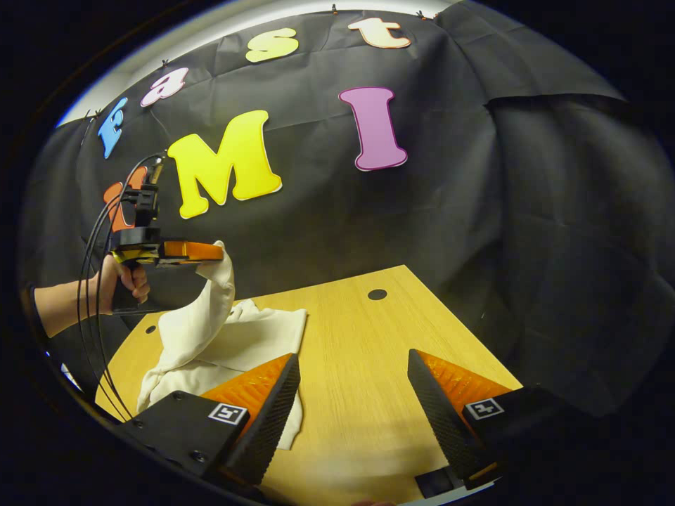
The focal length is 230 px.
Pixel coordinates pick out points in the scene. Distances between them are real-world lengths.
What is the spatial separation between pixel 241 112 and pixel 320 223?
0.516 metres

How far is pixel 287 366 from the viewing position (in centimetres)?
13.1

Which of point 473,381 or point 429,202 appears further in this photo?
point 429,202

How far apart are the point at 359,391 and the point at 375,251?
52.6cm

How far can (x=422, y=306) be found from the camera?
21.62 inches

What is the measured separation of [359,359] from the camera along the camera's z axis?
0.418 m

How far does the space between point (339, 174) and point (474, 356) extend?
2.100 ft

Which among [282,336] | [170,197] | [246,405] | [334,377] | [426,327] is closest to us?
[246,405]

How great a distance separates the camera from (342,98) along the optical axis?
0.555 metres

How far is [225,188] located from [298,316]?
1.652 feet

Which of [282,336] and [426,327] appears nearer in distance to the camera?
[426,327]

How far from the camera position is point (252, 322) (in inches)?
24.46

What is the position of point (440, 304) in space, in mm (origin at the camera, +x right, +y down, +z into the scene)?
(265, 151, 531)

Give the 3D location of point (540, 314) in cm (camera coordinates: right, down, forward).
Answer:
(64.6, 22.0, 48.3)

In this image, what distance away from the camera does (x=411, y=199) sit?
69.3 centimetres

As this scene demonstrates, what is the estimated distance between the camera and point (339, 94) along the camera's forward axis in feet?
1.814

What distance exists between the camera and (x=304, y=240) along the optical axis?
0.728m
